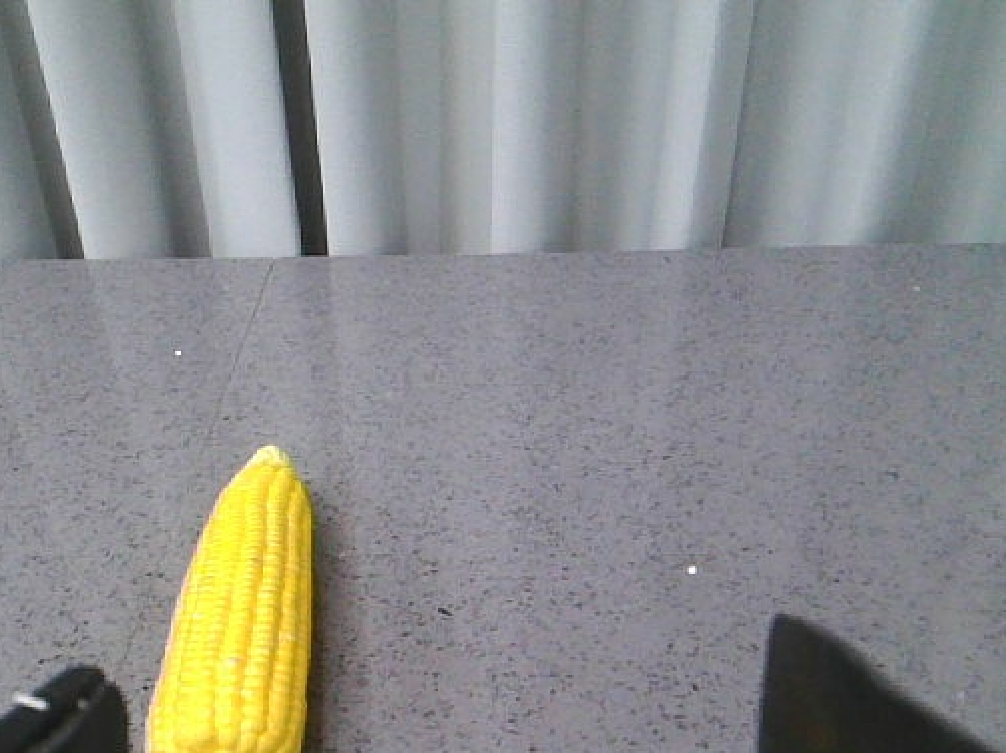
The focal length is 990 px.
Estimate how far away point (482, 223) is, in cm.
68.9
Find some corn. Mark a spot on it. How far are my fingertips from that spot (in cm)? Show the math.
Where the fingertips would meet: at (456, 730), depth ≈ 11.7 cm
Corn: at (229, 701), depth ≈ 30.1 cm
Ahead = object depth - fingertip depth = 30.1 - 11.7 = 18.4 cm
Right of the fingertips ≈ -6.4 cm
Down from the fingertips ≈ 4.2 cm
Distance = sqrt(ahead^2 + right^2 + down^2) = sqrt(18.4^2 + (-6.4)^2 + 4.2^2) = 19.9 cm
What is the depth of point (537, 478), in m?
0.471
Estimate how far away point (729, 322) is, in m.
0.598
